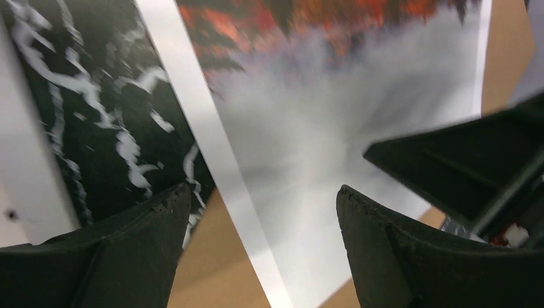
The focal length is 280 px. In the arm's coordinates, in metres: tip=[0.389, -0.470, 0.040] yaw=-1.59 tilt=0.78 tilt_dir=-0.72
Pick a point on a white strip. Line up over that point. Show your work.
White strip: pixel (161, 15)
Going straight down, the gripper lands at: (243, 176)
Offset right in the picture: about -0.039 m
Offset up in the picture: about 0.084 m
Picture right, in the arm's axes = (cos(yaw), sin(yaw)) = (cos(-1.59), sin(-1.59)) = (-0.019, -1.000)
Picture up, in the arm's axes = (-sin(yaw), cos(yaw)) = (1.000, -0.019)
Move = offset right * picture right + offset up * picture up = -0.039 * (-0.019, -1.000) + 0.084 * (1.000, -0.019) = (0.085, 0.037) m
New position = tip + move = (0.389, -0.470) + (0.085, 0.037) = (0.474, -0.433) m
Distance to move = sqrt(0.085^2 + 0.037^2) = 0.093 m
Already lined up (within 0.02 m)? 0.093 >= 0.02, so no
